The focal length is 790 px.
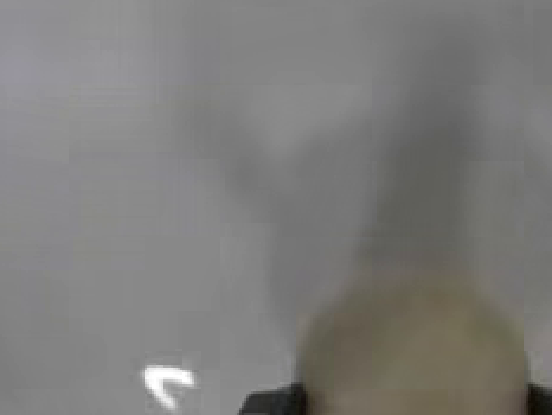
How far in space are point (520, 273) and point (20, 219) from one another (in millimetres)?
186

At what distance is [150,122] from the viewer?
297 mm

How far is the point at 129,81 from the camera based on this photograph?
297mm

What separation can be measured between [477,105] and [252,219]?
9.5 cm

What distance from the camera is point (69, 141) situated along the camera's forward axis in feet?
0.97

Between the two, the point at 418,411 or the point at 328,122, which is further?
the point at 328,122

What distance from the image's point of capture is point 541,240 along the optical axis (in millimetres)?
292

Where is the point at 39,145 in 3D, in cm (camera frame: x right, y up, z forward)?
(-8.3, 2.2, 29.6)

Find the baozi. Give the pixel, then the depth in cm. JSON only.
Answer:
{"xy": [413, 352], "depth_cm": 23.1}

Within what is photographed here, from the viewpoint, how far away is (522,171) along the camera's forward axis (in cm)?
29.3

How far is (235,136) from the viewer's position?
0.30 m

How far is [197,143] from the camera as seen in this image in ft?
0.97

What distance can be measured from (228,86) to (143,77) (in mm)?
31

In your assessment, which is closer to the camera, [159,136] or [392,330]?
[392,330]

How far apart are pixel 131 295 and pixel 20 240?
0.04 meters

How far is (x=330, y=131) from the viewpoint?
0.30 m

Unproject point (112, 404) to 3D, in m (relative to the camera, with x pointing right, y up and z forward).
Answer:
(-0.059, -0.073, 0.297)

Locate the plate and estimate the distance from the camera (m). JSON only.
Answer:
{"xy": [91, 207], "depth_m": 0.298}
